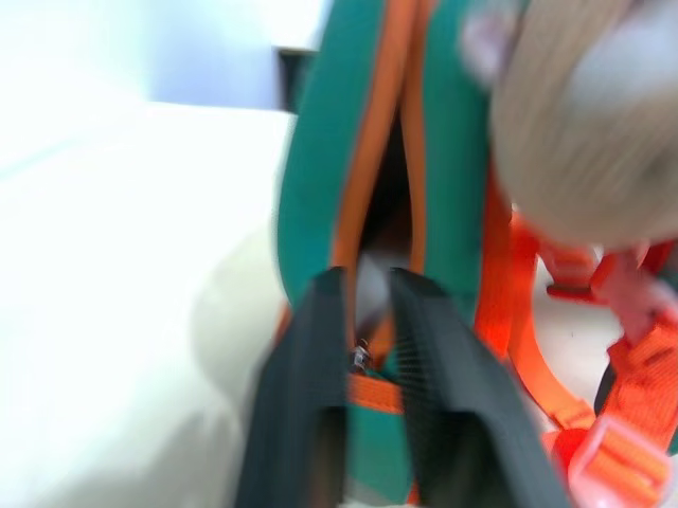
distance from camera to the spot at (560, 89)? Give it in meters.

Around 0.087 m.

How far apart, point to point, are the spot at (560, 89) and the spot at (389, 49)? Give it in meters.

Around 0.053 m.

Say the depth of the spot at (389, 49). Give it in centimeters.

Around 12.1 cm.

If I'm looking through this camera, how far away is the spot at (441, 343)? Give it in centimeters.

Around 6.9 cm.

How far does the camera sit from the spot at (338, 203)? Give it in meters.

Around 0.142 m.

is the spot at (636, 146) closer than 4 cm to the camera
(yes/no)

No.

